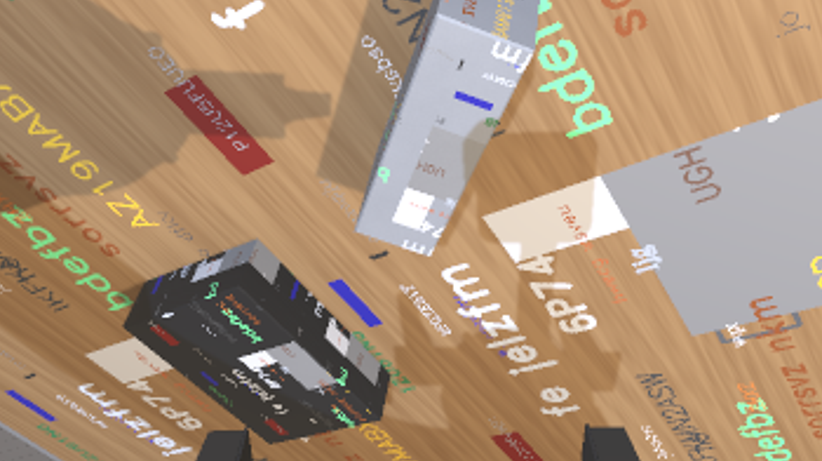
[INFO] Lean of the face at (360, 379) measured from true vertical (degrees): 1
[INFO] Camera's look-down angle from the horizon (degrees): 44
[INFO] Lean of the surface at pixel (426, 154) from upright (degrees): 90
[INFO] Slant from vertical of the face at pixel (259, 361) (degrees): 90
